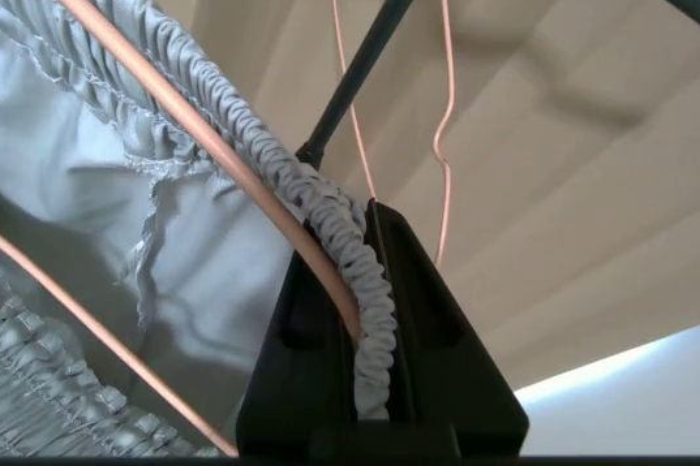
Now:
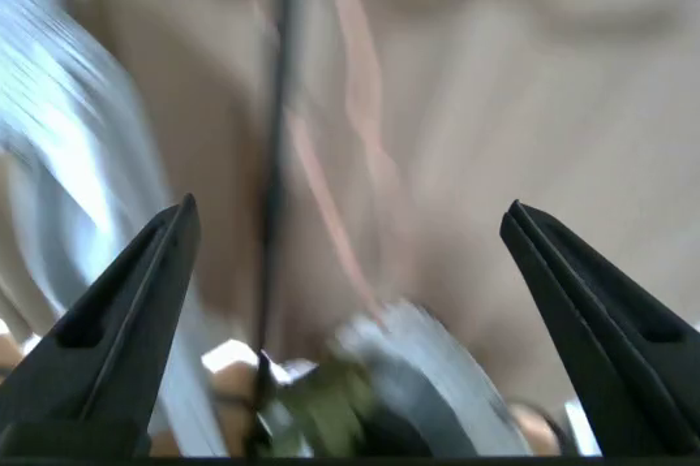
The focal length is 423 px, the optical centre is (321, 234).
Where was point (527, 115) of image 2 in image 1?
[501, 153]
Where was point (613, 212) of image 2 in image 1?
[541, 251]
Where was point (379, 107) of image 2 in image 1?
[385, 110]
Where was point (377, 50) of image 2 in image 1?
[399, 61]
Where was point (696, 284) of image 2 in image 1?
[583, 324]
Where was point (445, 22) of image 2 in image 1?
[462, 57]
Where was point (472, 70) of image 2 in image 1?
[470, 103]
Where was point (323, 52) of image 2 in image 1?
[354, 48]
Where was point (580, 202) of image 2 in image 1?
[519, 236]
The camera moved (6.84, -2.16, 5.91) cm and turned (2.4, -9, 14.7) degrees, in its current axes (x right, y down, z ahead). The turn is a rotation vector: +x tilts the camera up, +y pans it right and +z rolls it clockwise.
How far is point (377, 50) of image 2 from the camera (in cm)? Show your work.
Same point in image 1: (399, 61)
Lens distortion: small
Corrected for the turn = (399, 61) rotated by (-2.4, 9, -14.7) degrees = (422, 53)
Parallax in x = 422 - 377 = 45 px
Pixels from centre = 422 - 321 = 101 px
Depth = (focal length * move right - pixels from centre * move ahead) / parallax = (423 * 6.84 - 101 * 5.91) / 45 = (2893.32 - 596.91) / 45 = 2296.41 / 45 = 51.0 cm
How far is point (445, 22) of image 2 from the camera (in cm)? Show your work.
Same point in image 1: (462, 57)
Lens distortion: small
Corrected for the turn = (462, 57) rotated by (-2.4, 9, -14.7) degrees = (485, 28)
Parallax in x = 485 - 445 = 40 px
Pixels from centre = 485 - 321 = 164 px
Depth = (focal length * move right - pixels from centre * move ahead) / parallax = (423 * 6.84 - 164 * 5.91) / 40 = (2893.32 - 969.24) / 40 = 1924.08 / 40 = 48.1 cm
